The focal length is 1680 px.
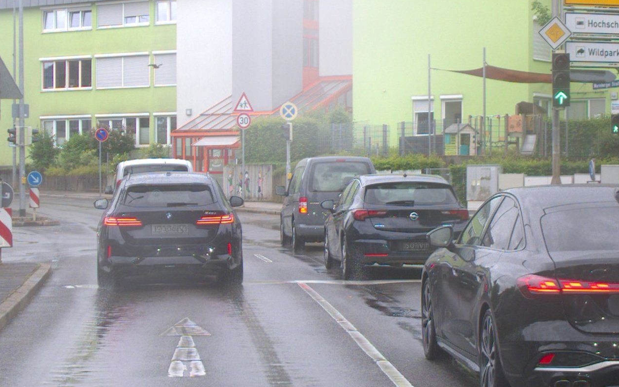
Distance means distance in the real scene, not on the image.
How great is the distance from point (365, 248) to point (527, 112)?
163 ft

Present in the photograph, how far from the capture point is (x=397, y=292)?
22209 millimetres

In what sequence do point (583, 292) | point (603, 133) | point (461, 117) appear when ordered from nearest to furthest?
point (583, 292)
point (603, 133)
point (461, 117)

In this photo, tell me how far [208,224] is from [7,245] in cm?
552

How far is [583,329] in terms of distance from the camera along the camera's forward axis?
960 cm

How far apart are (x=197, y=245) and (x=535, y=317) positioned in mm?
11567

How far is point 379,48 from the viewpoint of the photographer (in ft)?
247

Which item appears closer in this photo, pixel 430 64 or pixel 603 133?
pixel 603 133

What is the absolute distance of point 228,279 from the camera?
20.9 meters

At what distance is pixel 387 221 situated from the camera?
22346 mm

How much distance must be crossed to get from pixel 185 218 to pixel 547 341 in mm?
11634

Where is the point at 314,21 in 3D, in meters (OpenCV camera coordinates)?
(0.26, -7.90, 78.09)

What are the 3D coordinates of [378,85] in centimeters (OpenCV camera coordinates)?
(307, -481, 7541)

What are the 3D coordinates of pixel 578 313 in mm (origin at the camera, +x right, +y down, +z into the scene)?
(1513, 671, 9554)

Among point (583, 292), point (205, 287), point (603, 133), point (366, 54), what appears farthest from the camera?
point (366, 54)

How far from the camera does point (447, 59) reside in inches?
2889

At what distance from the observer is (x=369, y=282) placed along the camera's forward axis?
73.2 ft

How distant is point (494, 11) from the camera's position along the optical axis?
72.1 meters

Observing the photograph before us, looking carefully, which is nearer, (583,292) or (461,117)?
(583,292)

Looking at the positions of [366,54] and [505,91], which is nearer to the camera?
[505,91]

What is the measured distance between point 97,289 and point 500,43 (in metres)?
52.6

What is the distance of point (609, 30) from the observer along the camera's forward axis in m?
26.0

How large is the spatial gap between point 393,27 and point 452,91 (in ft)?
13.6
